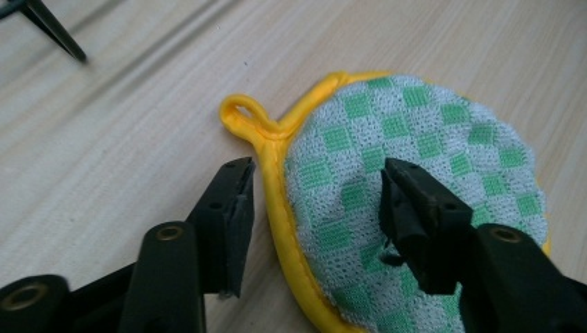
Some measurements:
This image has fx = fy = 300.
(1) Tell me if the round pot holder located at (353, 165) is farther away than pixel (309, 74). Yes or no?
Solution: no
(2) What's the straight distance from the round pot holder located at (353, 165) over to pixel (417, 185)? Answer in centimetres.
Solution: 3.5 cm
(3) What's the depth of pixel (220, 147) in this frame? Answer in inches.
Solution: 5.2 in
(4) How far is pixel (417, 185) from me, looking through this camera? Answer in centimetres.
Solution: 7.7 cm
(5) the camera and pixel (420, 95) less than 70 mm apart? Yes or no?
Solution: no
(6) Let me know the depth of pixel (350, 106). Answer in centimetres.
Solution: 11.8 cm
